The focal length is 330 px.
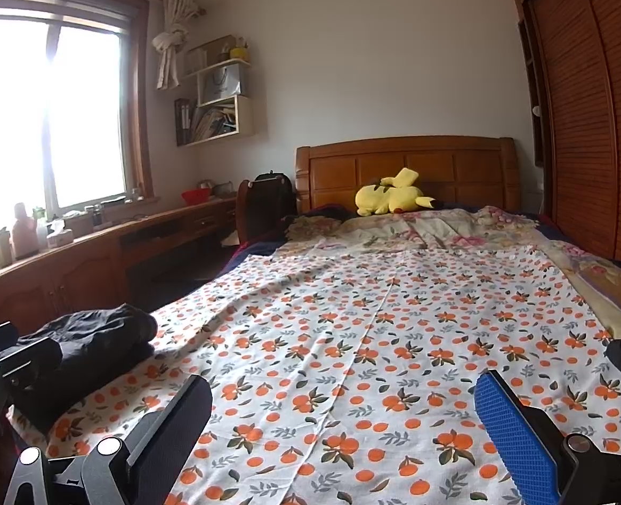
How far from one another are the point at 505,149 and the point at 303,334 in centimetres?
190.8

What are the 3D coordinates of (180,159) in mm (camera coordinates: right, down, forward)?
(-1031, -748, 2382)

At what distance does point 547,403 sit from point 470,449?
0.170m

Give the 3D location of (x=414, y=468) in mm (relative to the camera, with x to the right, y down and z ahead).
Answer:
(112, 241, 295)

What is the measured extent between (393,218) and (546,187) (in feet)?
3.039

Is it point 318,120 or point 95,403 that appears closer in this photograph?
point 95,403

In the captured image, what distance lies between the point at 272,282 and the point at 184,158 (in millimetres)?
1871

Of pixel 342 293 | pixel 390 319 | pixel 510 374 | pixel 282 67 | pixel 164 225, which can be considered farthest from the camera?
pixel 282 67

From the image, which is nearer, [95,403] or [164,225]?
[95,403]

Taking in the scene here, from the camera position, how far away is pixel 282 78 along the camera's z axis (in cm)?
223.7

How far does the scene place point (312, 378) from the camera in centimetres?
53.6

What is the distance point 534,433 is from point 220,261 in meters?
1.782

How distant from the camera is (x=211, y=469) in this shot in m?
0.332

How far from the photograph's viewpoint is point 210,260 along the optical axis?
1.813m

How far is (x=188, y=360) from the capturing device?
634 mm

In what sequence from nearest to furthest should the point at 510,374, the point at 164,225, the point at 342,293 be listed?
1. the point at 510,374
2. the point at 342,293
3. the point at 164,225

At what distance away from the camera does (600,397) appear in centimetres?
30.6

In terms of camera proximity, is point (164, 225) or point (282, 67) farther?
point (282, 67)

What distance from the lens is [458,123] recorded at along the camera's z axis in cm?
193.5

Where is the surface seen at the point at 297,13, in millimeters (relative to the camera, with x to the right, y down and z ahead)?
(-156, -1886, 2076)

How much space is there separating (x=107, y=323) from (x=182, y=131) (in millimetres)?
2094

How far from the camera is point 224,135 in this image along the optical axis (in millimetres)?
2234

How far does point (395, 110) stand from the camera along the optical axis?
2054 millimetres
